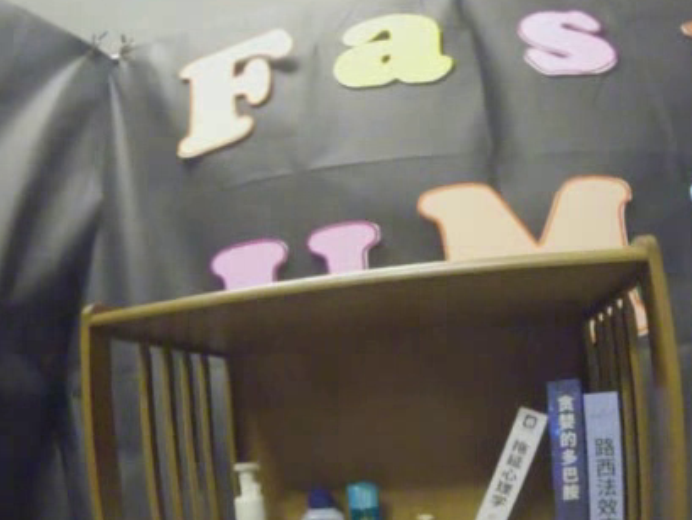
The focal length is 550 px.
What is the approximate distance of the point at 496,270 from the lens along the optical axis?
45.9 centimetres

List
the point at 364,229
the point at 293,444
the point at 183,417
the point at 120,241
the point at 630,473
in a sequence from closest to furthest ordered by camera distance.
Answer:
the point at 630,473
the point at 183,417
the point at 293,444
the point at 364,229
the point at 120,241

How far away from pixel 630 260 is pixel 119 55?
1.35 metres

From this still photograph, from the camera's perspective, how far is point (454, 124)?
3.074 feet

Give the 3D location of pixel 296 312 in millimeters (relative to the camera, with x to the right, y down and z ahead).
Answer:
(-50, 60, 565)

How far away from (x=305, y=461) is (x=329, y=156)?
0.59 metres

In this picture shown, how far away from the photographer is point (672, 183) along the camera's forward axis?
0.82m

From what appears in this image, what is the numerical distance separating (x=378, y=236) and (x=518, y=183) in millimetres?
247

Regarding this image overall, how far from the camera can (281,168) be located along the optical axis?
39.59 inches

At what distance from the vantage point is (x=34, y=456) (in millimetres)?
781

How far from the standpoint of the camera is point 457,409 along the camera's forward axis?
72.9cm

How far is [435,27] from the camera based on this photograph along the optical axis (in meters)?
1.03

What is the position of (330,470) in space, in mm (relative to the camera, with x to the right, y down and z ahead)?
(-26, 343, 743)

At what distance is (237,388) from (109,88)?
0.94m

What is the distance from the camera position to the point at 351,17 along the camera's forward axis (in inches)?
43.45

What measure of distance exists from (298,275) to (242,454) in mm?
342

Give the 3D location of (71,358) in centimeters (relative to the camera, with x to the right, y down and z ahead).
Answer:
(-50.3, 17.0, 91.5)

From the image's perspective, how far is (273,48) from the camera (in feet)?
3.71

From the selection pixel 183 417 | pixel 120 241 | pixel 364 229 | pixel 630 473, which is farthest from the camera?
pixel 120 241

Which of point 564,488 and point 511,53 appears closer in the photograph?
point 564,488

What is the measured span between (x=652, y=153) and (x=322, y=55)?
0.66 metres

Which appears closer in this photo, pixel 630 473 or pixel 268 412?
pixel 630 473

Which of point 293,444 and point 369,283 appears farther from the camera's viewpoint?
point 293,444
